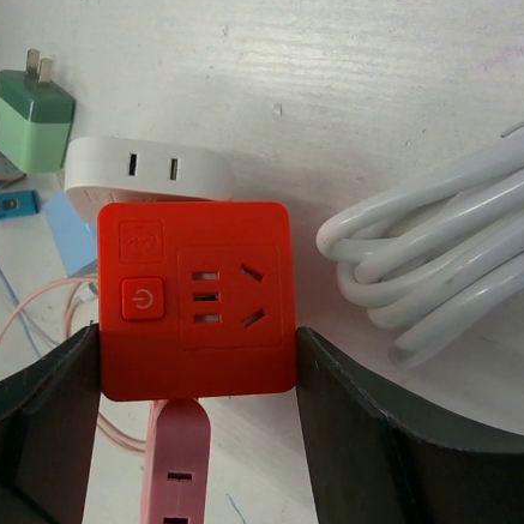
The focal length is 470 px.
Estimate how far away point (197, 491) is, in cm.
13.3
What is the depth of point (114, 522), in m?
0.33
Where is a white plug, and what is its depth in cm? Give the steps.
Location: (108, 169)
Opposite edges: (64, 185), (221, 156)
Size in pixels = √((221 − 64)² + (185 − 156)²) = 160 px
Real size ≈ 5.1 cm
Depth = focal length × real size / size in pixels = 470 × 5.1 / 160 = 15.0 cm
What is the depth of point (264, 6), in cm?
17.4
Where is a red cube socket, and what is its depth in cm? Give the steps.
Location: (197, 275)
Opposite edges: (194, 202), (199, 398)
Size in pixels = √((199 − 194)² + (398 − 202)²) = 196 px
Real size ≈ 5.7 cm
Depth = focal length × real size / size in pixels = 470 × 5.7 / 196 = 13.7 cm
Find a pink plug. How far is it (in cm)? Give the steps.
Location: (178, 427)
Opposite edges: (144, 478), (205, 483)
Size in pixels = √((205 − 144)² + (483 − 478)²) = 61 px
Real size ≈ 1.8 cm
Depth = focal length × real size / size in pixels = 470 × 1.8 / 61 = 13.9 cm
